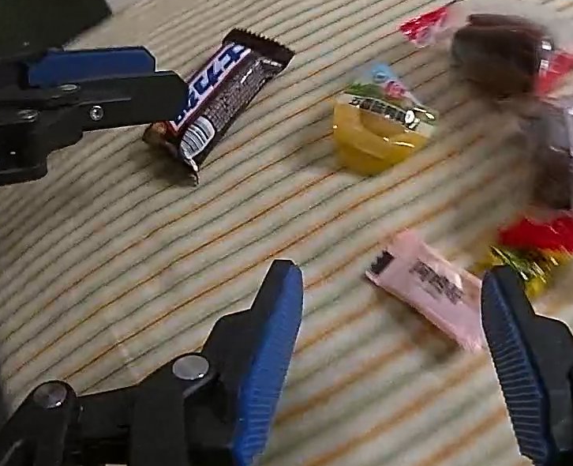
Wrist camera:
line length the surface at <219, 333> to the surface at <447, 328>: 8.2 centimeters
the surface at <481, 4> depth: 19.0 centimeters
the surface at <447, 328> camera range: 14.8 centimeters
